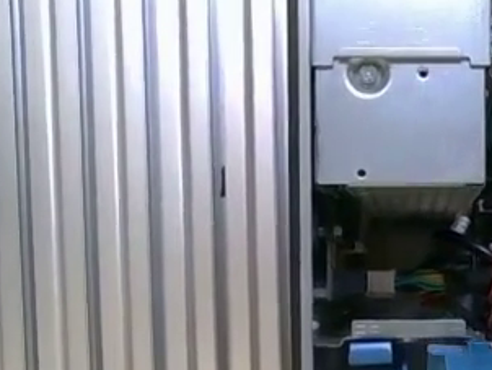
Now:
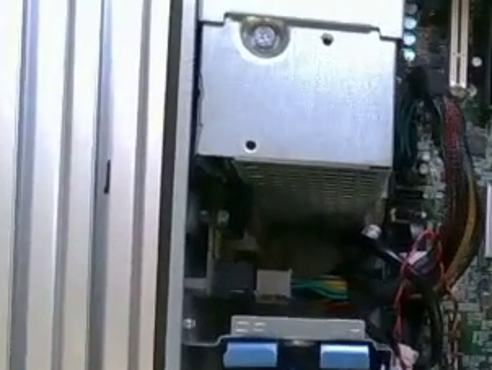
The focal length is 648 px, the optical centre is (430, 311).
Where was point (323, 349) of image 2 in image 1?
[430, 347]
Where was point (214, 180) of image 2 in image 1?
[328, 197]
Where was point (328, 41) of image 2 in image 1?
[423, 73]
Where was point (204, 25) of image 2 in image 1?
[316, 69]
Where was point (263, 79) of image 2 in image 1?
[369, 113]
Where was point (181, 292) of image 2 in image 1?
[311, 305]
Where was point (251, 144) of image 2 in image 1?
[362, 172]
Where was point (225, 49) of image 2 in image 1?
[336, 89]
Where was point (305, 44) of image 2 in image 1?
[404, 78]
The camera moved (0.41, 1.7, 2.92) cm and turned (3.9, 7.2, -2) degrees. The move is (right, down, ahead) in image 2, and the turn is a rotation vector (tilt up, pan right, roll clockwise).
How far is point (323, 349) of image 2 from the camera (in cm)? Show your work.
Same point in image 1: (430, 347)
Lens distortion: small
Without the rotation = (430, 347) rotated by (-3.9, -7.2, 2) degrees = (346, 391)
Shift in y = 391 - 349 = 42 px
Pixels from centre = 391 - 311 = 80 px
Depth = (focal length * move down - pixels from centre * move ahead) / shift = (648 * 1.7 - 80 * 2.92) / 42 = (1101.6 - 233.6) / 42 = 868 / 42 = 20.7 cm
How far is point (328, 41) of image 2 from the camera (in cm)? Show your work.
Same point in image 1: (423, 73)
Lens distortion: small
Without the rotation = (423, 73) rotated by (-3.9, -7.2, 2) degrees = (350, 119)
Shift in y = 119 - 41 = 78 px
Pixels from centre = 119 - 311 = -192 px
Depth = (focal length * move down - pixels from centre * move ahead) / shift = (648 * 1.7 - (-192) * 2.92) / 78 = (1101.6 - (-560.64)) / 78 = 1662.24 / 78 = 21.3 cm
